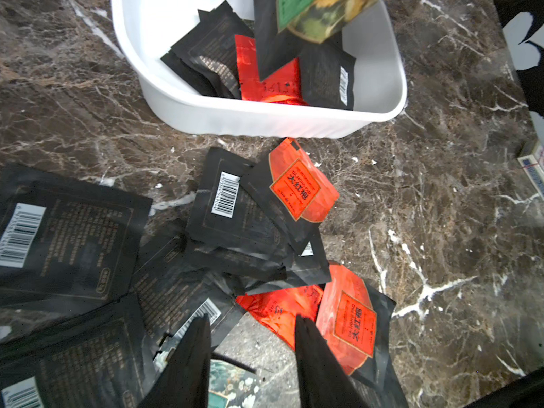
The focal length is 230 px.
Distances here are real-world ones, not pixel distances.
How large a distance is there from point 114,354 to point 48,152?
134 millimetres

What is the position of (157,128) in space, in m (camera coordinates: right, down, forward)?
(-0.095, -0.059, 0.182)

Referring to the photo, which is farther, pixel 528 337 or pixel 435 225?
pixel 528 337

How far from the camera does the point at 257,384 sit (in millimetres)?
174

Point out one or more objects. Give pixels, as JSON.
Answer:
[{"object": "small card pack", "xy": [537, 171]}]

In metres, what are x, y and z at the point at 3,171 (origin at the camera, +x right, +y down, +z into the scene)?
(-0.169, -0.019, 0.134)

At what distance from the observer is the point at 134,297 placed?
0.492 feet

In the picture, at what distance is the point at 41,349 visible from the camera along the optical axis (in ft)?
0.416

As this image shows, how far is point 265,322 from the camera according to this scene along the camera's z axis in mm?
175

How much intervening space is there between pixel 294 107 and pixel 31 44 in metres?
0.198

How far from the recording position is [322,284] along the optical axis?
20.7 centimetres

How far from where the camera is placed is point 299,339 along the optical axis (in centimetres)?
9.1

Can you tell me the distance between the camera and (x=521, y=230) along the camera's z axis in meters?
0.388

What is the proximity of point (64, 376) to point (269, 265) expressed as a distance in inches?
5.46

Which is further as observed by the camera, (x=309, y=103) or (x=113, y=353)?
(x=309, y=103)

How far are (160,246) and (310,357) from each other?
13.1 centimetres

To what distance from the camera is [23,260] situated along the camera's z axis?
0.424 ft

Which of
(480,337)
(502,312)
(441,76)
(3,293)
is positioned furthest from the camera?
(441,76)
